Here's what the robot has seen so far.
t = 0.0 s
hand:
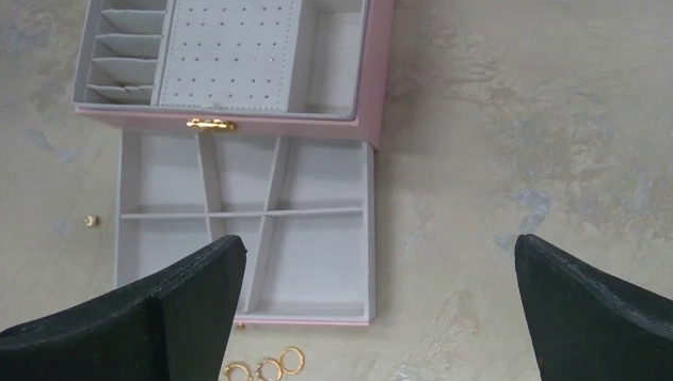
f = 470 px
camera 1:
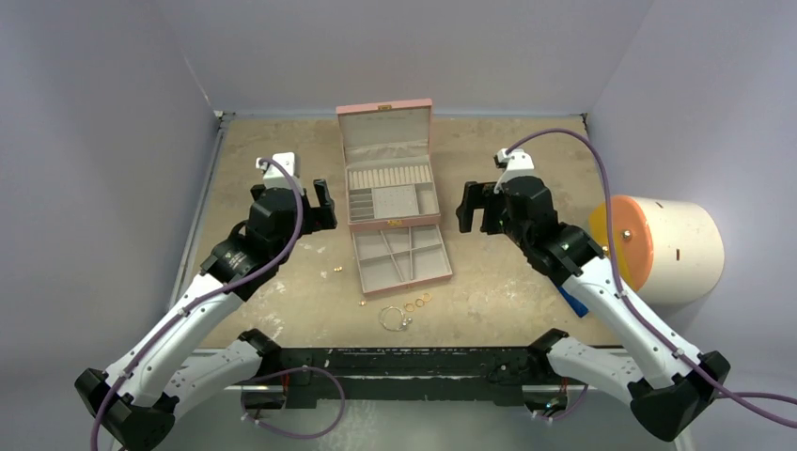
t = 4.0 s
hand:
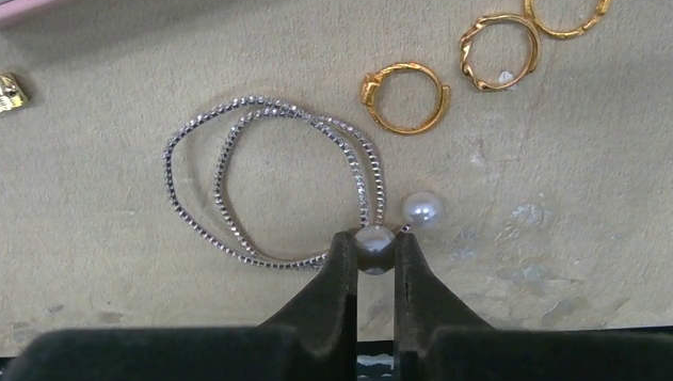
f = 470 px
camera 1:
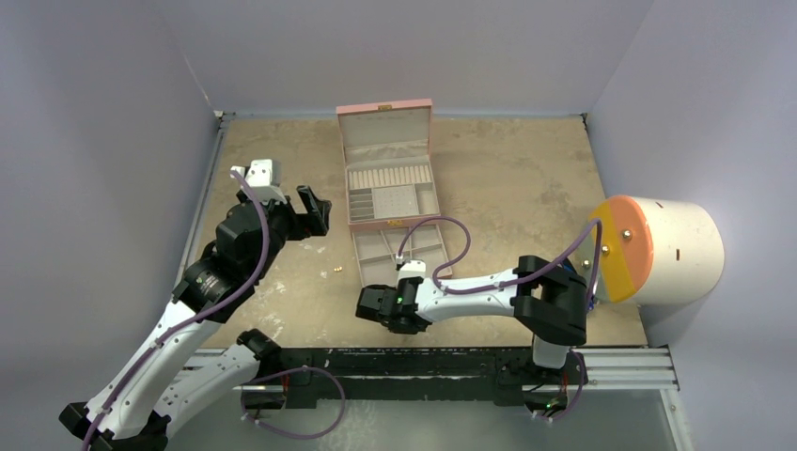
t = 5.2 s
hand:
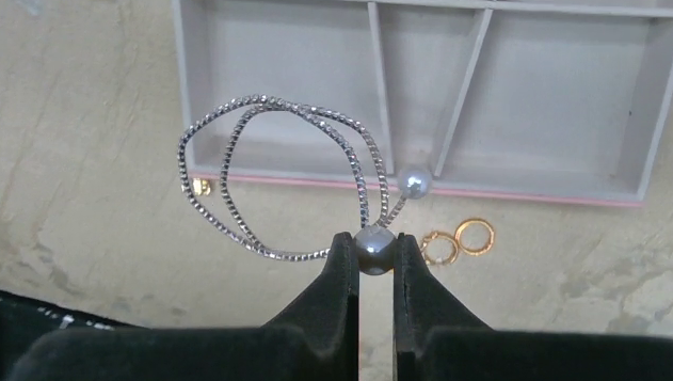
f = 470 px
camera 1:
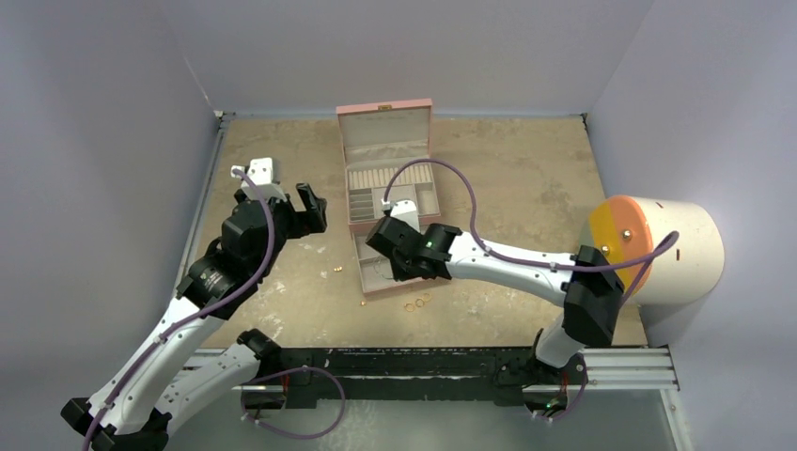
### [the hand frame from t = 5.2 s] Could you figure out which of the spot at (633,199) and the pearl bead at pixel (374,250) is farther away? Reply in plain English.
The spot at (633,199) is farther.

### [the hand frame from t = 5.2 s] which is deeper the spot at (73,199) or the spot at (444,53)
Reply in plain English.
The spot at (73,199) is the farther one.

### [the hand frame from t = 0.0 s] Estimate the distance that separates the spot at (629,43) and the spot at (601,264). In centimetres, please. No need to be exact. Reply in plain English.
18 cm or so.

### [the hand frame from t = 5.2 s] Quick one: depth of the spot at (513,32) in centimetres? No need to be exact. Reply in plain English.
I'd say 21 cm.

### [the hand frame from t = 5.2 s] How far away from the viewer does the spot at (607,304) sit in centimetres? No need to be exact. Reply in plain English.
Around 26 cm.

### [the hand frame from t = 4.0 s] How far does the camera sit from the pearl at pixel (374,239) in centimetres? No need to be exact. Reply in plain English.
About 13 cm from the camera.

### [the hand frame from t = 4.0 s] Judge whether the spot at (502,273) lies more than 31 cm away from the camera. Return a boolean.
False

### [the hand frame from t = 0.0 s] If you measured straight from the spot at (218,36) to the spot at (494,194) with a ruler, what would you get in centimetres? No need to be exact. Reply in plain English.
24 cm

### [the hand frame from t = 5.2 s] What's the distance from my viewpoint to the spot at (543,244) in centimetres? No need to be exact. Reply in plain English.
25 cm or so.

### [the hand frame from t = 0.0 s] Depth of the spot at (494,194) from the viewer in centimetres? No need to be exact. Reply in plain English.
Depth: 36 cm.

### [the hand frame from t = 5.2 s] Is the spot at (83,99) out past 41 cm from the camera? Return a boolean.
False

